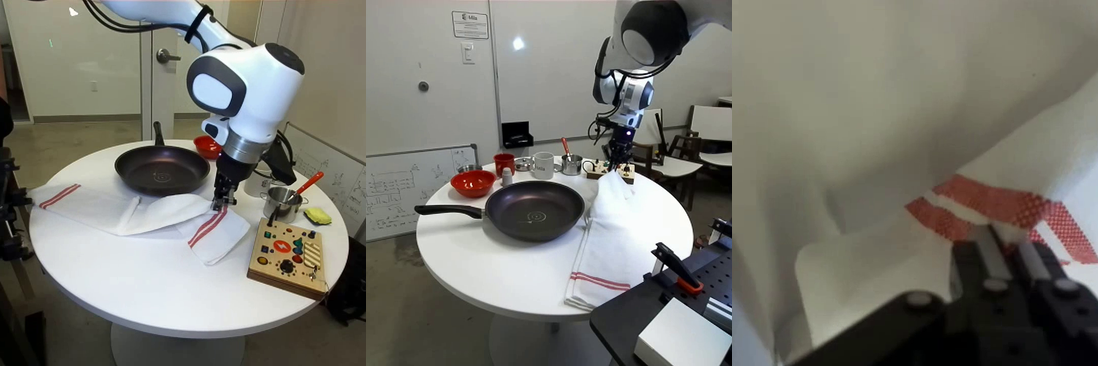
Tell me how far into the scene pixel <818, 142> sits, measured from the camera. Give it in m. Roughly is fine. I'd say 0.27 m.
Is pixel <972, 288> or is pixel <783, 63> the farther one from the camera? Pixel <783, 63> is the farther one.
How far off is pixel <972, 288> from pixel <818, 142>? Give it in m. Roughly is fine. Approximately 0.15 m.
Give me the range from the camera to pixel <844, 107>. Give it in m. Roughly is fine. I'd say 0.26 m.
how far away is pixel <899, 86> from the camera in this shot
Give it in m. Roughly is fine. 0.25 m, roughly.
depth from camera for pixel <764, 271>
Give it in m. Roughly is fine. Estimated at 0.31 m.
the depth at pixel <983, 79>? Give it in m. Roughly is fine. About 0.24 m from the camera.
